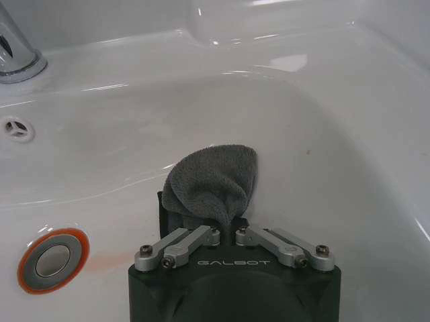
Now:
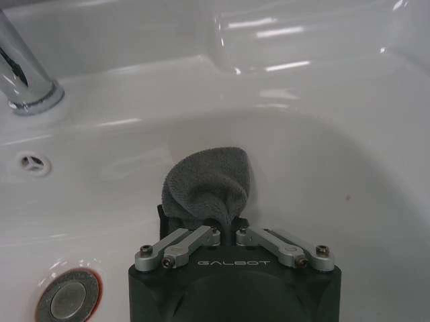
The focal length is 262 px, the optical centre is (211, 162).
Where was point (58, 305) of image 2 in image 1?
[43, 264]
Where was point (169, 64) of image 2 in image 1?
[150, 36]
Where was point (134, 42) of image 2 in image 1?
[115, 14]
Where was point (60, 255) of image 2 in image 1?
[47, 219]
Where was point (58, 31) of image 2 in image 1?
out of view
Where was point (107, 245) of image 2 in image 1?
[90, 210]
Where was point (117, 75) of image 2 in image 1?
[99, 47]
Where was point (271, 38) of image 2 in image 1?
[247, 11]
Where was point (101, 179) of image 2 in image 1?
[83, 145]
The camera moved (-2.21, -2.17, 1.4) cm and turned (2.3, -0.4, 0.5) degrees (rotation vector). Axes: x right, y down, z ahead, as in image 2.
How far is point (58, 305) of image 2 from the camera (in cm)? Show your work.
In image 1: (43, 264)
Lens distortion: small
With the camera's turn undone = (43, 264) rotated by (-2.3, 0.4, -0.5) degrees = (44, 277)
Parallax in y = 277 - 305 = -28 px
Pixels from centre = 277 - 162 = 115 px
Depth = (focal length × move down - pixels from centre × move ahead) / parallax = (262 × (-2.17) - 115 × 1.4) / (-28) = (-568.54 - 161) / (-28) = -729.54 / (-28) = 26.1 cm
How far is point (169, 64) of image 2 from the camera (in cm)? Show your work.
In image 1: (150, 36)
Lens distortion: small
With the camera's turn undone = (150, 36) rotated by (-2.3, 0.4, -0.5) degrees = (152, 49)
Parallax in x = 152 - 169 = -17 px
Pixels from centre = 152 - 211 = -59 px
Depth = (focal length × move right - pixels from centre × move ahead) / parallax = (262 × (-2.21) - (-59) × 1.4) / (-17) = (-579.02 - (-82.6)) / (-17) = -496.42 / (-17) = 29.2 cm
